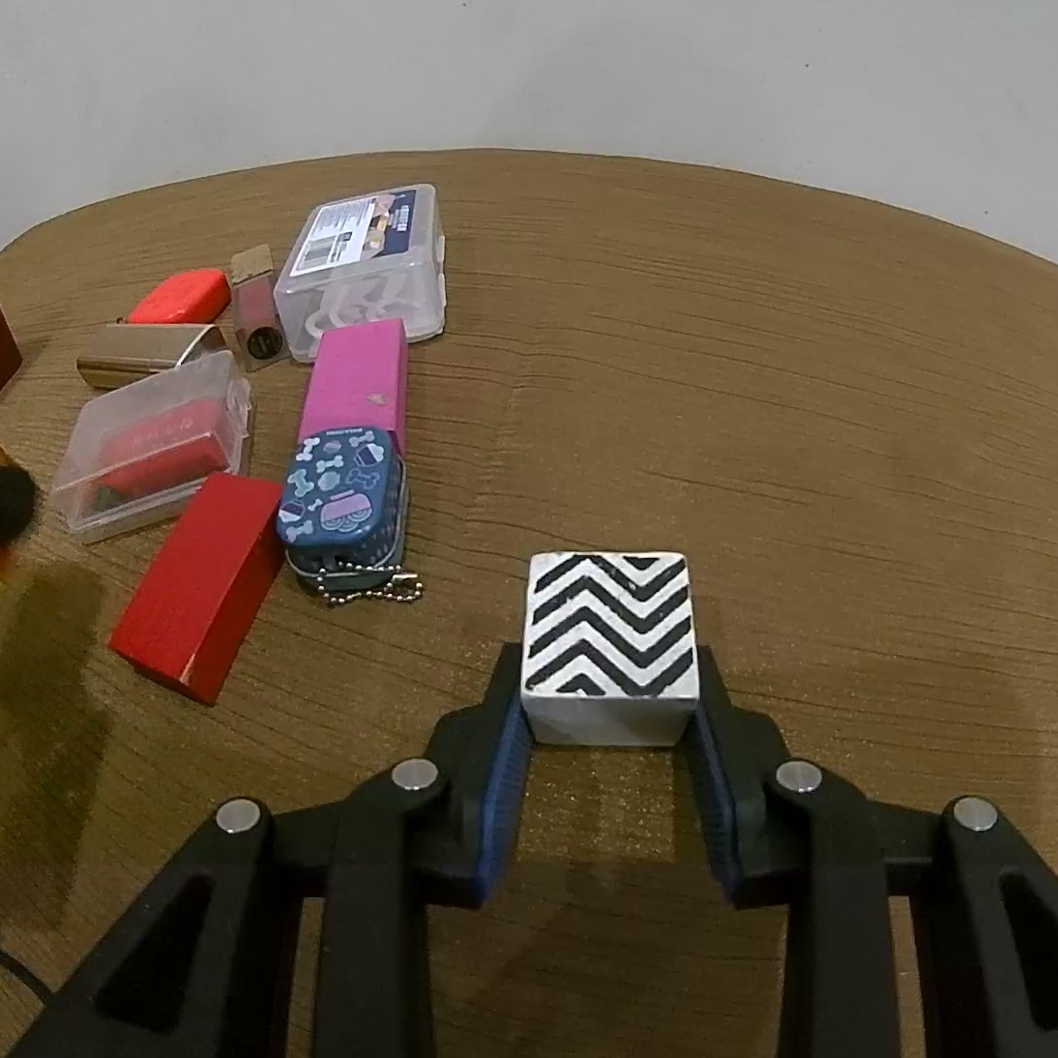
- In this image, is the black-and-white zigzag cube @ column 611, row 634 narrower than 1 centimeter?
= No
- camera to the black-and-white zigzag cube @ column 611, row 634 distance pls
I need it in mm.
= 103
